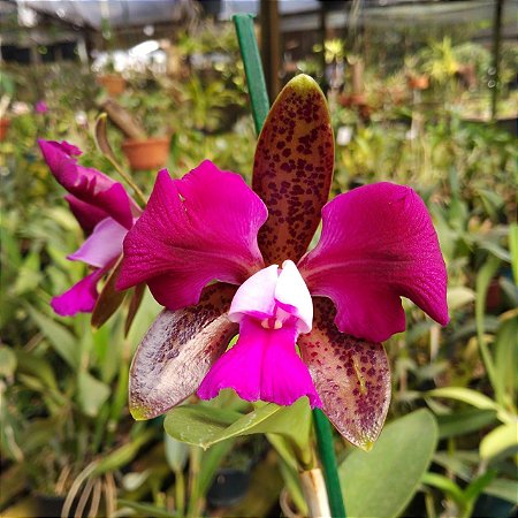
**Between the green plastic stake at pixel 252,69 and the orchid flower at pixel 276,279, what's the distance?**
Somewhere around 3.6 inches.

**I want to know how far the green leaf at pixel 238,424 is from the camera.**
Roughly 12.6 inches from the viewpoint.

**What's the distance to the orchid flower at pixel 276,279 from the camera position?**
Looks like 13.2 inches.

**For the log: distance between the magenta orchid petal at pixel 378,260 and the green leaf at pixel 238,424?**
They're about 3.3 inches apart.

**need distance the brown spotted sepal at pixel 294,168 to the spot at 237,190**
Roughly 1.5 inches.

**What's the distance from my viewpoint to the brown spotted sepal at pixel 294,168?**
Looks like 14.1 inches.

